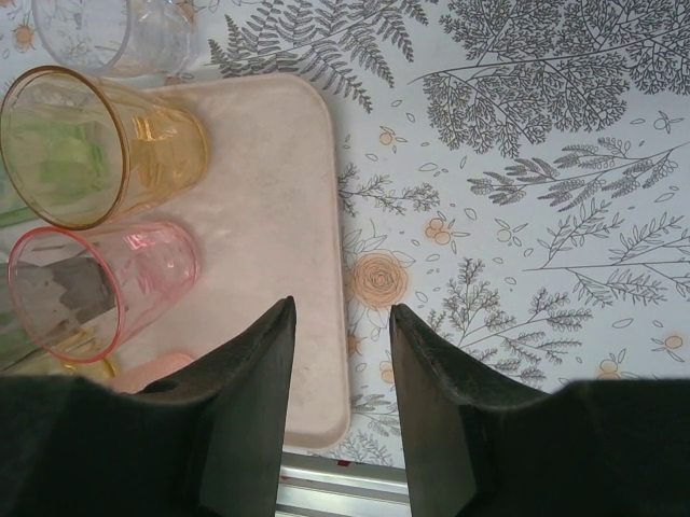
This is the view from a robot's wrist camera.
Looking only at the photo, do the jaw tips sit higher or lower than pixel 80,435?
In the photo, the jaw tips appear higher than pixel 80,435.
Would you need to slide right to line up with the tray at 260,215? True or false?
False
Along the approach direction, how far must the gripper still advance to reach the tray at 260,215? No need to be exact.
That'd be 0.13 meters.
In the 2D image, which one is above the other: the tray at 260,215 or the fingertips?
In the 2D image, the tray at 260,215 is above the fingertips.
